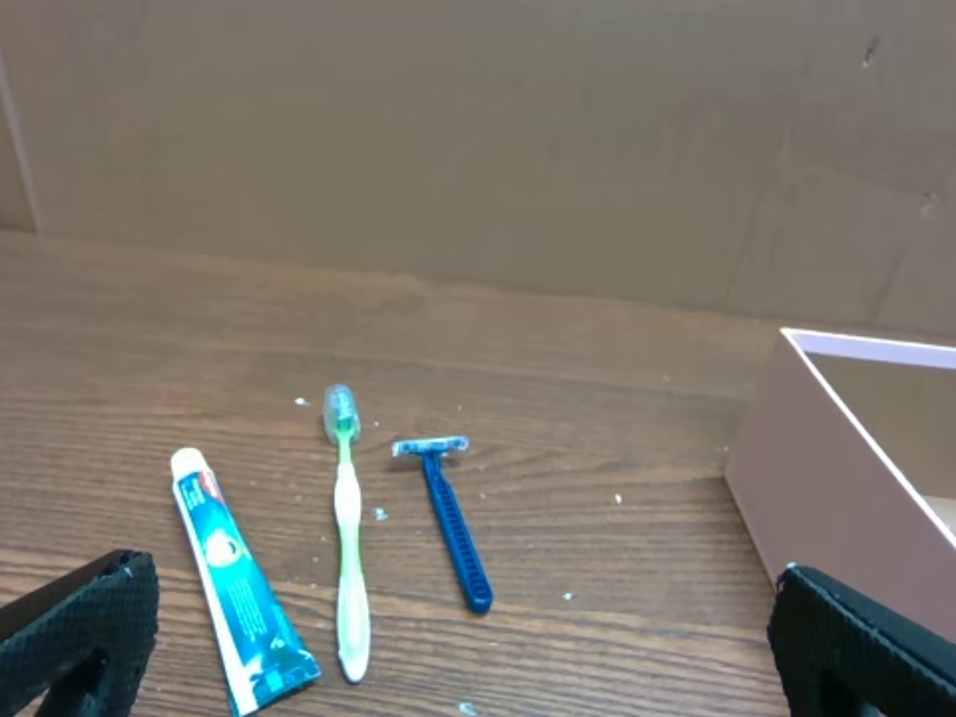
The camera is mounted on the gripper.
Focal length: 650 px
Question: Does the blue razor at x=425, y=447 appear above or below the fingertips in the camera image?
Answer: above

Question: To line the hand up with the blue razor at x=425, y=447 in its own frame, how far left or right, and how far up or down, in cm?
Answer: 2.0 left / 13.6 down

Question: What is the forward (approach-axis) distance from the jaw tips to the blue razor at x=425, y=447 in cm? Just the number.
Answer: 24.1

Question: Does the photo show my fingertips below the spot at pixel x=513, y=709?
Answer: no

